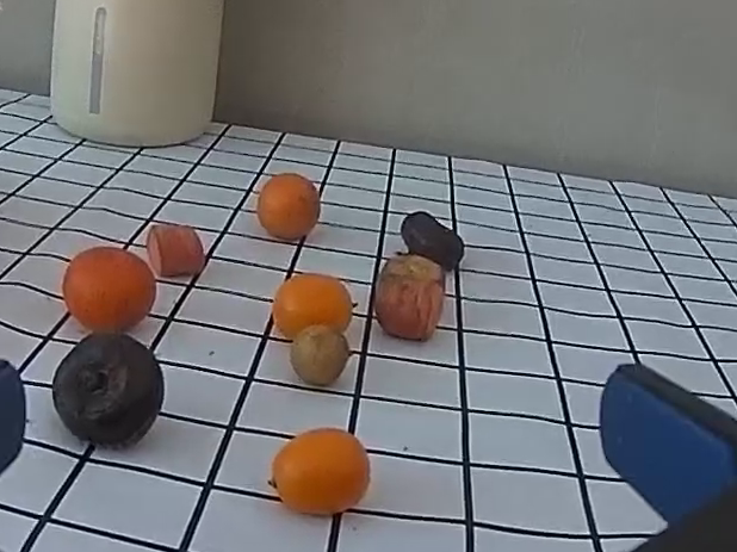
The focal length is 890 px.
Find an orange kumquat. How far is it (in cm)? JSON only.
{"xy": [322, 469], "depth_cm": 28.9}
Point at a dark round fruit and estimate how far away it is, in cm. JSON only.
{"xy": [107, 389], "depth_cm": 31.3}
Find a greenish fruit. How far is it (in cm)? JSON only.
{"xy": [319, 355], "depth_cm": 37.3}
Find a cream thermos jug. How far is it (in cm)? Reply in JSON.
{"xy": [140, 22], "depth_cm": 64.6}
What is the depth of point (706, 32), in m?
0.727
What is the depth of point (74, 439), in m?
0.319
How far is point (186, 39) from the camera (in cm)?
66.7
